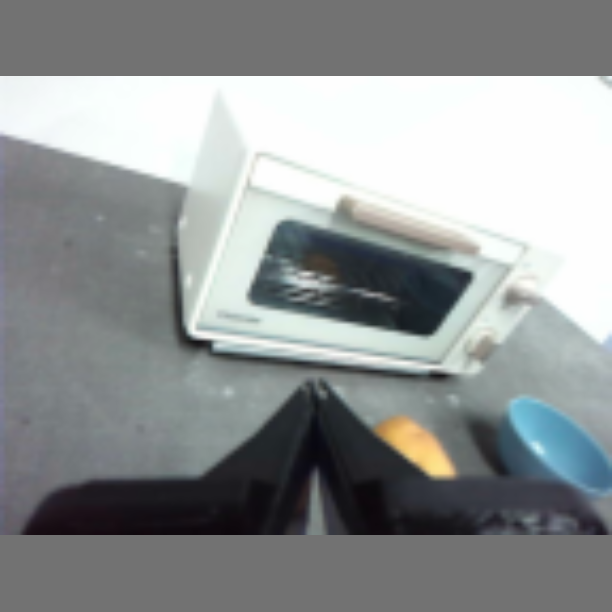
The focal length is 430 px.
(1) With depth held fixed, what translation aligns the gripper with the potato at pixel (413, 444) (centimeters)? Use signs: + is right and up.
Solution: +8, -16
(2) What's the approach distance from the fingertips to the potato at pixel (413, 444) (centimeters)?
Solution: 18
